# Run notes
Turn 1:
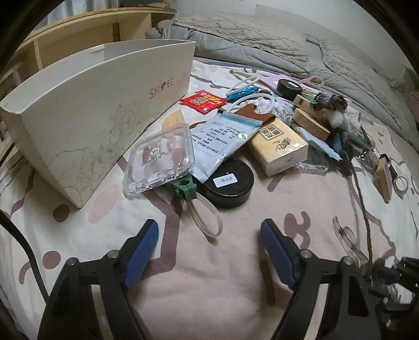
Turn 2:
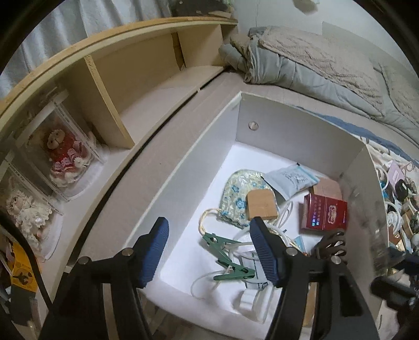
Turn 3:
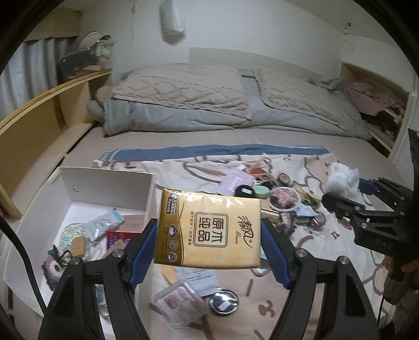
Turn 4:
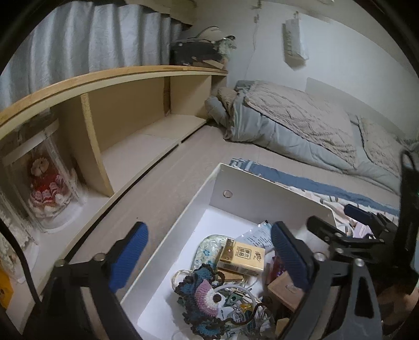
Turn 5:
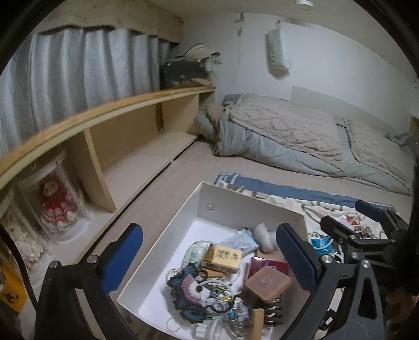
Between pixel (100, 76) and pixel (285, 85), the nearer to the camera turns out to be pixel (100, 76).
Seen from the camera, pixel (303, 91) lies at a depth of 0.87 meters.
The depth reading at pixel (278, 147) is 0.72 meters.
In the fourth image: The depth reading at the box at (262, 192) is 0.31 meters.
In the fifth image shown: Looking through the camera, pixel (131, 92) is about 0.68 meters away.
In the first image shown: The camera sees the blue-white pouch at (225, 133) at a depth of 0.17 meters.
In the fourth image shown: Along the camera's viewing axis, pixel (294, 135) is 0.64 meters out.
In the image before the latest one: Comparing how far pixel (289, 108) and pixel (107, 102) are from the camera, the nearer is pixel (107, 102).
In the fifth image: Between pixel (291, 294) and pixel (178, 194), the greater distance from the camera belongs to pixel (178, 194).
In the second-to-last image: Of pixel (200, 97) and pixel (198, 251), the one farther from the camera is pixel (200, 97).
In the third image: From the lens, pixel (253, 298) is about 0.22 meters away.
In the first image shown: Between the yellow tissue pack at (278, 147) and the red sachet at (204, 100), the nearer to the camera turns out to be the yellow tissue pack.
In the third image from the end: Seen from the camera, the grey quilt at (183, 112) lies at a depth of 0.69 meters.
